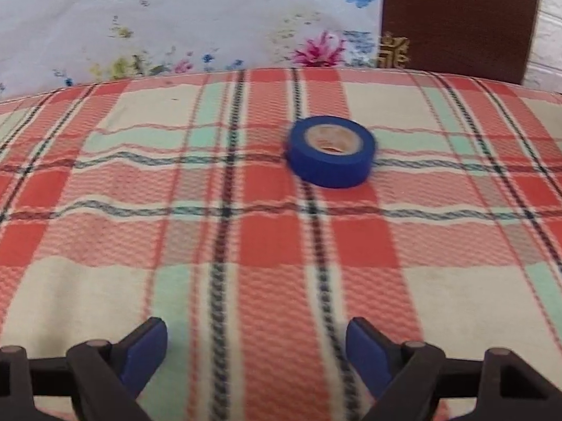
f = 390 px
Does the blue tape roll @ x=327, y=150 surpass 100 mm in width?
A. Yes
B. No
B
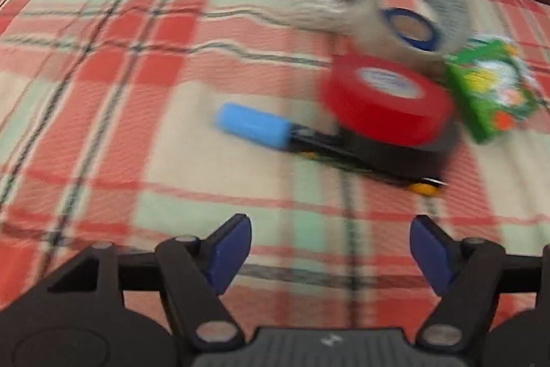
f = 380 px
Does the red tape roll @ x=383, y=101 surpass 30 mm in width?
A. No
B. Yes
B
